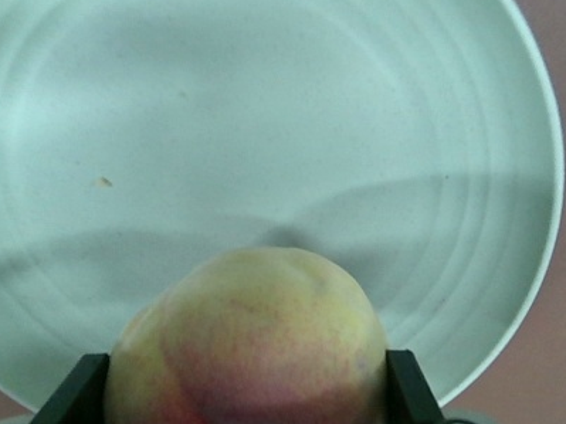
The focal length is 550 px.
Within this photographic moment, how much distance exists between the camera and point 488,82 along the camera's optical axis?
154mm

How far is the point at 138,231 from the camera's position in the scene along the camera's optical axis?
19.7cm

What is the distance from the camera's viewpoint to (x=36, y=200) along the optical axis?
193mm

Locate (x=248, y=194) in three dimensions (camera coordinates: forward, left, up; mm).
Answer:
(187, 12, 6)

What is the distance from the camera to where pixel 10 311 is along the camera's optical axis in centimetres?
21.1

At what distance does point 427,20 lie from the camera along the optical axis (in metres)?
0.151

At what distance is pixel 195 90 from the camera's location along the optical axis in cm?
17.3

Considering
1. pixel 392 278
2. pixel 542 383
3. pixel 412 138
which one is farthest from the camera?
pixel 542 383

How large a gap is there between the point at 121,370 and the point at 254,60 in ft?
0.316

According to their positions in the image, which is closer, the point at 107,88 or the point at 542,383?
the point at 107,88

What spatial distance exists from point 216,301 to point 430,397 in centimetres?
5.6

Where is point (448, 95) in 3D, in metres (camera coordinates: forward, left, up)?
(0.161, -0.050, 0.035)

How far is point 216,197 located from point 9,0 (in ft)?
0.290

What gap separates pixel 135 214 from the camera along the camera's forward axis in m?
0.194

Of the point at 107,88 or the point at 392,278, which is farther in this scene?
the point at 392,278

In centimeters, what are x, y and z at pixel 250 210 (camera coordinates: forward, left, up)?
(19.0, 1.1, 0.1)

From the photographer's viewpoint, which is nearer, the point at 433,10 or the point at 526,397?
the point at 433,10

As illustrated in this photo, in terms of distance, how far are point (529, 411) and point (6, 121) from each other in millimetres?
228

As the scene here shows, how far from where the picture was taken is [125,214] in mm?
194

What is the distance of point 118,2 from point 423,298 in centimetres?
14.0

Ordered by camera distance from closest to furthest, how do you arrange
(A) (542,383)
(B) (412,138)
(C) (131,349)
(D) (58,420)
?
(D) (58,420), (C) (131,349), (B) (412,138), (A) (542,383)

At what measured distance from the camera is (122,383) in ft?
0.460

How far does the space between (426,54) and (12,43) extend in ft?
0.418
